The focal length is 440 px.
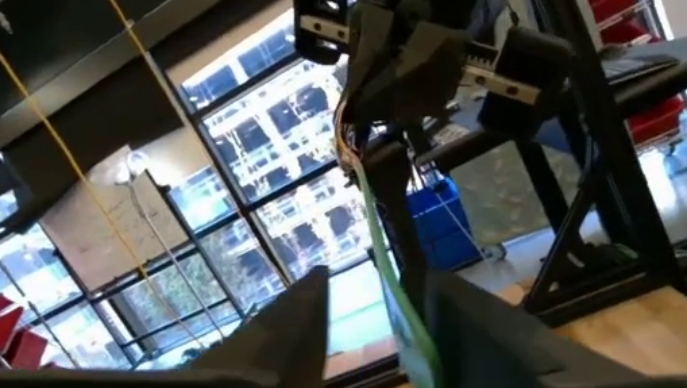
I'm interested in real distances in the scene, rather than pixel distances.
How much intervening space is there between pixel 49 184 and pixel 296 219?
2014 millimetres

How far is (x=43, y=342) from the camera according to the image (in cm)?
333.5

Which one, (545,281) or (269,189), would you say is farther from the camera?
(269,189)

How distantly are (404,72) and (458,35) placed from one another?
1.57 inches

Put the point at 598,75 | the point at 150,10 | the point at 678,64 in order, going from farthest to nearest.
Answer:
the point at 150,10
the point at 678,64
the point at 598,75

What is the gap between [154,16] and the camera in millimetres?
3301

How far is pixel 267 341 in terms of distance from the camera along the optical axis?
0.07 metres

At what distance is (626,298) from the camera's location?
69.8 cm

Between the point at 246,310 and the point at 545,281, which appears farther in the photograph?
the point at 246,310

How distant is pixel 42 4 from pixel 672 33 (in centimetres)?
428.4

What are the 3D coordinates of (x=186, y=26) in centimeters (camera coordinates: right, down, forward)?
(-119.1, -126.7, 334.8)

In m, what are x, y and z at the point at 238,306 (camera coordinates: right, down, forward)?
(-0.897, 0.955, 3.654)

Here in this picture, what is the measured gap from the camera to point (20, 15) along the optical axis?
3.30m

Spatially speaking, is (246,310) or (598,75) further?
(246,310)

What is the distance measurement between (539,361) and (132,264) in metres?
3.94

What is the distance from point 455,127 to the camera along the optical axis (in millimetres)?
1183

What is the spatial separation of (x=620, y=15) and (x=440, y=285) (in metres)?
2.89

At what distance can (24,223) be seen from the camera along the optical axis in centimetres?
349.3

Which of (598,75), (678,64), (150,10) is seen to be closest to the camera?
(598,75)

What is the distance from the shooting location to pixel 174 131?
11.256 ft

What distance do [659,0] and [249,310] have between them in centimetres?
349.0

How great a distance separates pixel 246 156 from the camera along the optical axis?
11.440ft

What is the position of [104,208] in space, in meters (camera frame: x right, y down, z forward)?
(-1.895, 0.119, 3.406)
